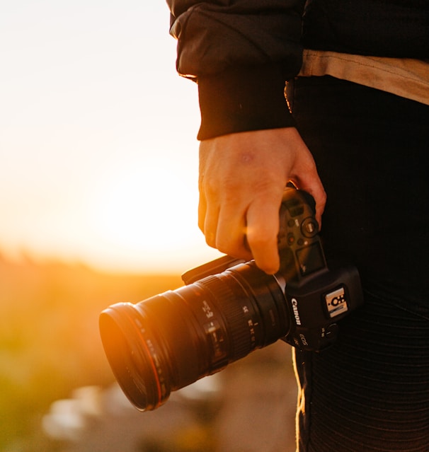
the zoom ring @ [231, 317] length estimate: 3.0 inches
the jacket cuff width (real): 2.6 inches
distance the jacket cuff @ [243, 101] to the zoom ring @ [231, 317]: 7.7 inches
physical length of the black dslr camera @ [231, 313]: 9.0 inches
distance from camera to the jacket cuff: 24.2 inches
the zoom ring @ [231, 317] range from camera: 27.4 inches
